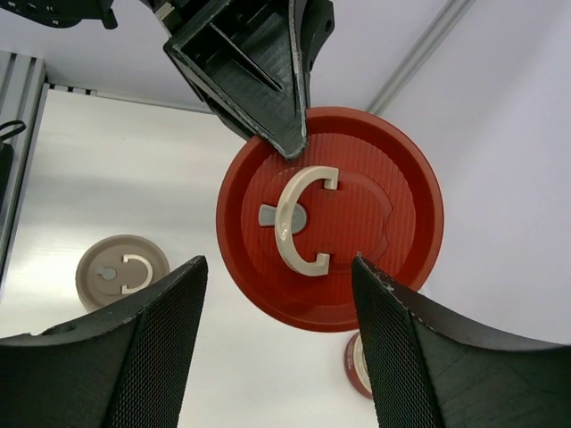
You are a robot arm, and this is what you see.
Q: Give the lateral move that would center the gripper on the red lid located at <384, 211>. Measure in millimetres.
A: About 55 mm right.
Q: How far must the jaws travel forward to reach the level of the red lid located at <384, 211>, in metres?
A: The red lid located at <384, 211>: 0.038 m.
